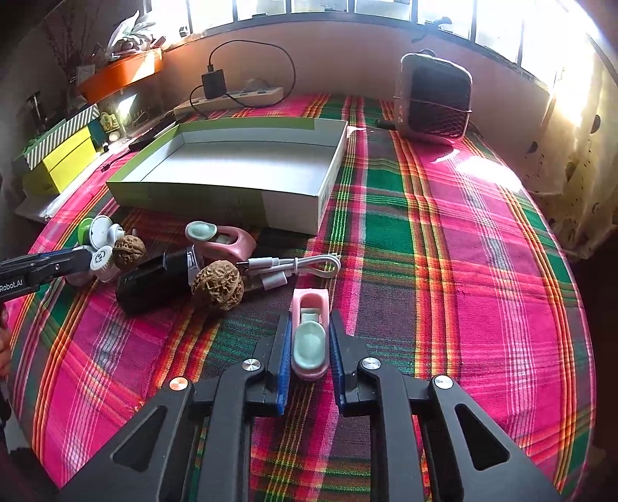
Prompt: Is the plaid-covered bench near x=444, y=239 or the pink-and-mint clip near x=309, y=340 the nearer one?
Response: the pink-and-mint clip

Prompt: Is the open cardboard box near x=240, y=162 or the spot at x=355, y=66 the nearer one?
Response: the open cardboard box near x=240, y=162

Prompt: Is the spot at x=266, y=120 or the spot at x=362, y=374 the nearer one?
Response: the spot at x=362, y=374

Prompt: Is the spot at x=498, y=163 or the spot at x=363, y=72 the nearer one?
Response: the spot at x=498, y=163

